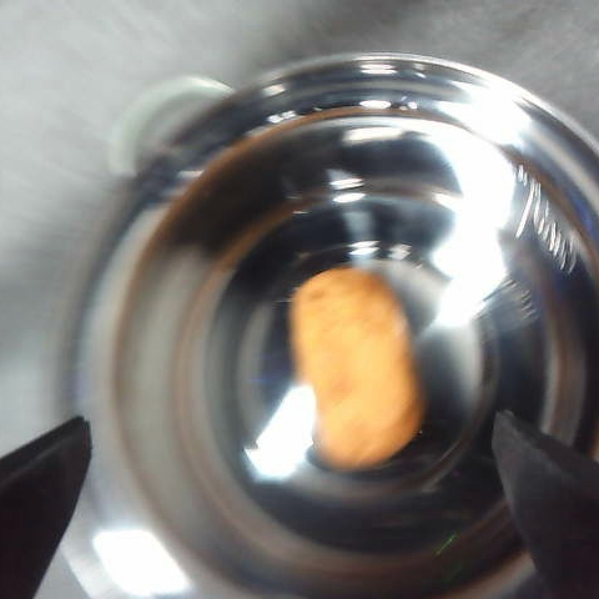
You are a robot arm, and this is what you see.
Let's figure out how wide the orange-brown potato is. In mm, please. A rough figure will do. Just the number.
52
Please report the distance between the lens and the orange-brown potato. In mm, please. A rough figure will do. Just the number.
249
how long the orange-brown potato is? In mm, please. A rough figure will do. Just the number.
92
